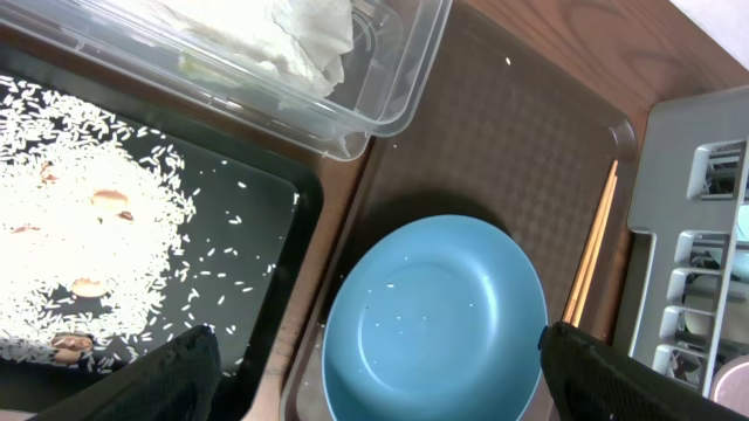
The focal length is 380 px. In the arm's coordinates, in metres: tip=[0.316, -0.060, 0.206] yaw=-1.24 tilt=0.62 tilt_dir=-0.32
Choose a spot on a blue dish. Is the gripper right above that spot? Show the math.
Blue dish: pixel (438, 317)
Where the gripper would land: (266, 260)
Gap right in the image ≈ 0.148 m
Gap up in the image ≈ -0.054 m
Image right, in the arm's axes = (cos(yaw), sin(yaw)) = (cos(-1.24), sin(-1.24)) = (0.325, -0.946)
Image up, in the arm's axes = (-sin(yaw), cos(yaw)) = (0.946, 0.325)
Move = gap right · image right + gap up · image up = 0.148 · (0.325, -0.946) + (-0.054) · (0.946, 0.325) = (-0.003, -0.158) m
Target = tip + move = (0.316, -0.060) + (-0.003, -0.158) = (0.313, -0.218) m
Length of the move = √((-0.003)² + (-0.158)²) = 0.158 m
Lined up (within 0.02 m)? 0.158 ≥ 0.02, so no
